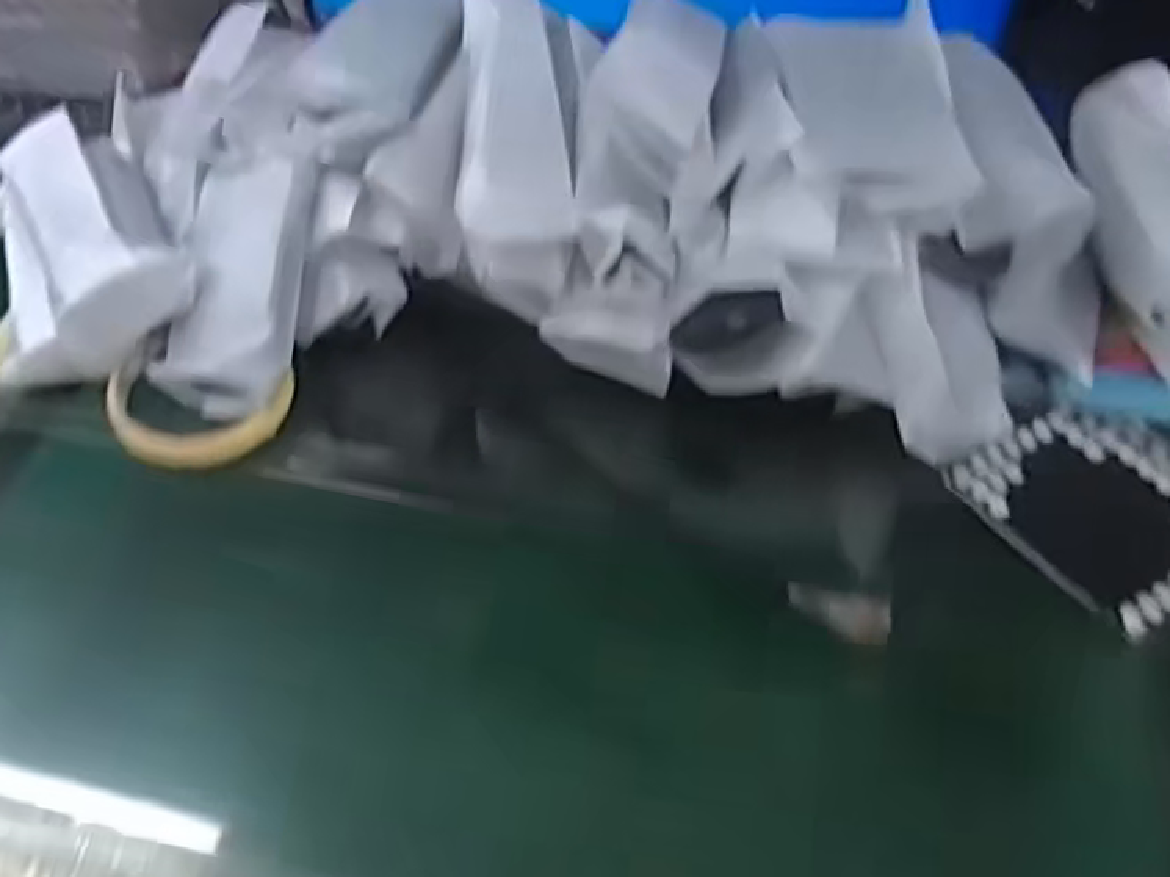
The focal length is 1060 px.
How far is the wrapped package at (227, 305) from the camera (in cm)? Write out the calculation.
Endpoints: (284, 153), (204, 419)
Physical size ≈ 13.4 cm
Size in the image = sqrt((284 - 204)^2 + (419 - 153)^2) = 278 px
Distance from the camera = focal length * physical size / size in the image = 1060 * 13.4 / 278 = 51.1 cm
